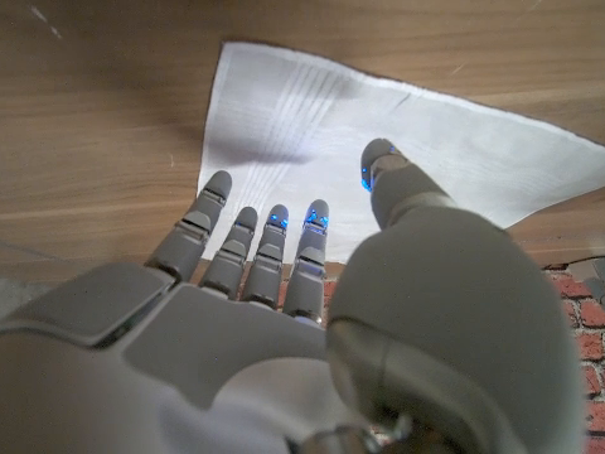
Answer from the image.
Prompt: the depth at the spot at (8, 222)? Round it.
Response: Approx. 0.29 meters

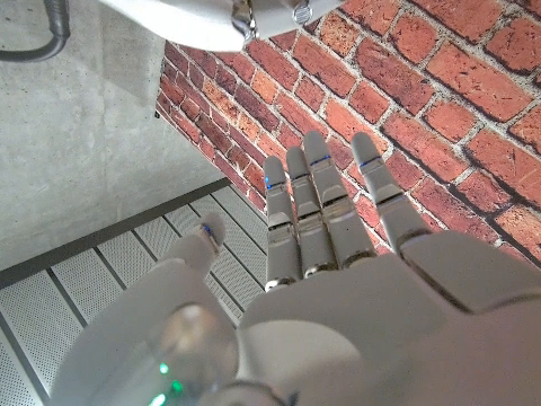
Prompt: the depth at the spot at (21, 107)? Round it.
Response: Approx. 0.84 meters

